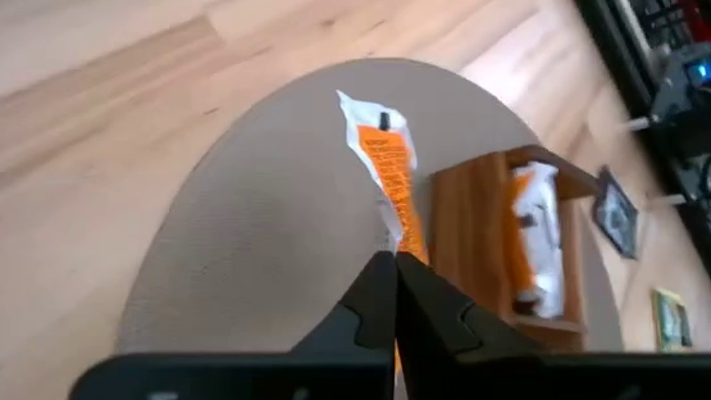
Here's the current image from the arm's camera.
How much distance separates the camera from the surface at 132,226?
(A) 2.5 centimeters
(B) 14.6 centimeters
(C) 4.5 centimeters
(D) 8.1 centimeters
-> (B) 14.6 centimeters
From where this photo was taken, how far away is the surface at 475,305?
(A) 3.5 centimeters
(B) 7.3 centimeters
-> (B) 7.3 centimeters
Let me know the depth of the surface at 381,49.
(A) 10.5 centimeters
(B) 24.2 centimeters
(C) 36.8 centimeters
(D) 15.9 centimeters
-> (B) 24.2 centimeters
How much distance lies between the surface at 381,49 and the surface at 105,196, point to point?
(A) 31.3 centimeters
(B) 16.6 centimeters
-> (B) 16.6 centimeters
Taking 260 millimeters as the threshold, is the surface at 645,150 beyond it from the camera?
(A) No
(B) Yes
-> (B) Yes
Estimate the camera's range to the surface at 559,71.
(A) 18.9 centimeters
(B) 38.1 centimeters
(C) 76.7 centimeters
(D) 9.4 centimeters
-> (B) 38.1 centimeters
